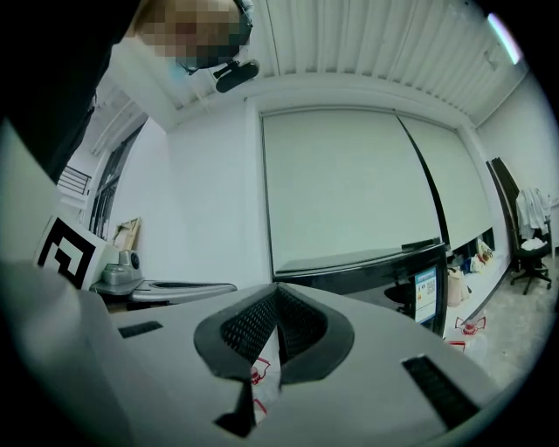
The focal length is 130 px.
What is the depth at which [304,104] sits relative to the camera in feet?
4.236

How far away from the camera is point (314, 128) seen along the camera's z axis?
124.5 cm

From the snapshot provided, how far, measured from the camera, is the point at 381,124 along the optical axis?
1.198 m

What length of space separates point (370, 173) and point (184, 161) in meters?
1.883

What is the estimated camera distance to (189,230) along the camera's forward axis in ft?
3.190

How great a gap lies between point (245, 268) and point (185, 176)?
1.059m

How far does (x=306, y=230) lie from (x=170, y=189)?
137.4cm

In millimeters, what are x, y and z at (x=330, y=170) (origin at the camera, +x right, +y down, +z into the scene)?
(456, -454, 1107)

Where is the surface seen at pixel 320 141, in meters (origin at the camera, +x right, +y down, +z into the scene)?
(0.407, -0.804, 1.194)

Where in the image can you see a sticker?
(425, 298)

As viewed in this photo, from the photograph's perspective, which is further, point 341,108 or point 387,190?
point 341,108

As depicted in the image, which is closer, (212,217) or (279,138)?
(212,217)

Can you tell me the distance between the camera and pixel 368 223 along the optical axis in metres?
0.971

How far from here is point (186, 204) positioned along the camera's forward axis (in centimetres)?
102.7

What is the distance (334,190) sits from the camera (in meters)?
1.057

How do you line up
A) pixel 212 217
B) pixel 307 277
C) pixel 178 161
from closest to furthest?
pixel 307 277
pixel 212 217
pixel 178 161

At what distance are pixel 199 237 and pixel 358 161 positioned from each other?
1575 millimetres

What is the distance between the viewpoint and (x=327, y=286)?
0.207 m
